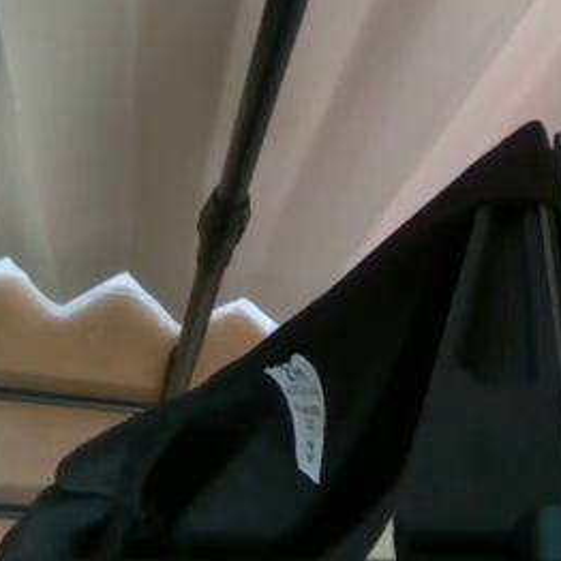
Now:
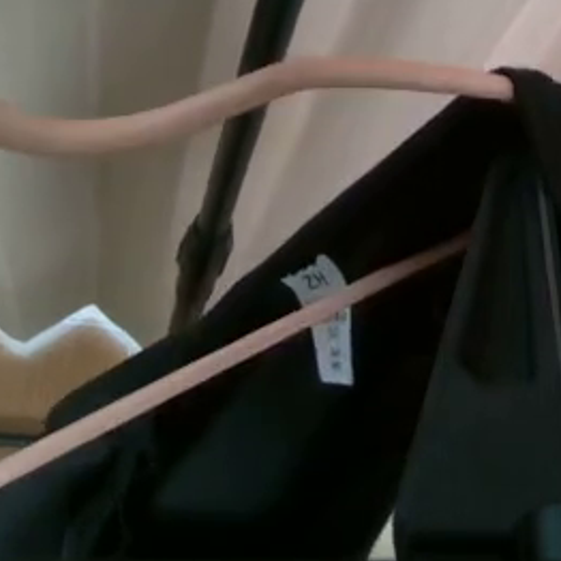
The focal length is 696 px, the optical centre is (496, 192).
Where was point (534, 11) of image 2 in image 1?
[550, 1]
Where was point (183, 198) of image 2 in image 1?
[211, 173]
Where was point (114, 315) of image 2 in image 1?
[146, 284]
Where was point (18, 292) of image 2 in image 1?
[58, 261]
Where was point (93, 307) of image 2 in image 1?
[126, 274]
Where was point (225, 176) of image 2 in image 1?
[243, 149]
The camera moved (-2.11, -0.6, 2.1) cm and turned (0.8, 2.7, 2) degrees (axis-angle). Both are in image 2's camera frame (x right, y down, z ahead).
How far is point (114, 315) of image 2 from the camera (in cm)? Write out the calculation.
In image 1: (146, 284)
Lens distortion: small
With the camera's turn undone = (146, 284) rotated by (-0.8, -2.7, -2) degrees = (107, 309)
Parallax in x = 107 − 114 = -7 px, too small to triangulate
Depth ≈ 116.1 cm
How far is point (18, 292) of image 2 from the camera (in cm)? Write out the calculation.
In image 1: (58, 261)
Lens distortion: too large to triangulate
Depth ≈ 97.1 cm
